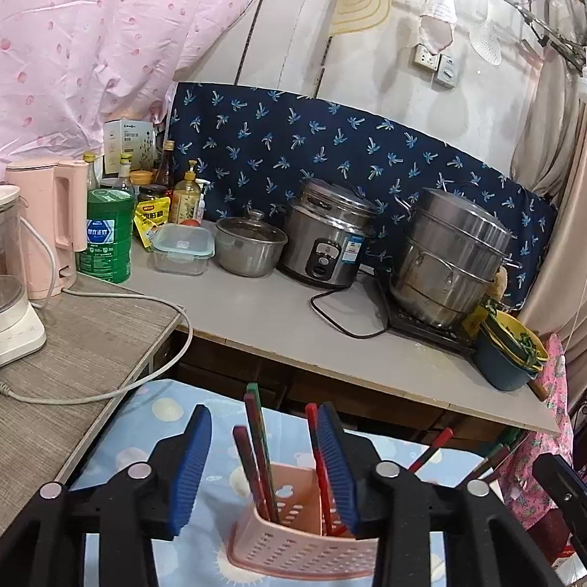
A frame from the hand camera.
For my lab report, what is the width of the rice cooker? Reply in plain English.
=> I'd put it at 8.6 in.
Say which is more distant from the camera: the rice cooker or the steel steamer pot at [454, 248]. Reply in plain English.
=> The rice cooker is deeper.
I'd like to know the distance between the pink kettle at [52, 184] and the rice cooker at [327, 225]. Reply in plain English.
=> ~23.8 in
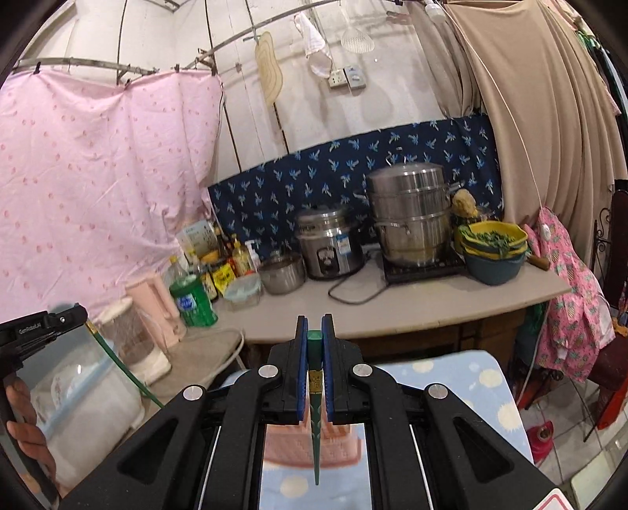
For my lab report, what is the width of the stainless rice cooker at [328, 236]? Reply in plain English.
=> I'd put it at 8.8 in.
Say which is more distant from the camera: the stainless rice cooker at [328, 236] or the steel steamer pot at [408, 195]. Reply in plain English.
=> The stainless rice cooker is deeper.
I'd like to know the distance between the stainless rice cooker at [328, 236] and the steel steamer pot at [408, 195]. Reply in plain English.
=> ~12.7 in
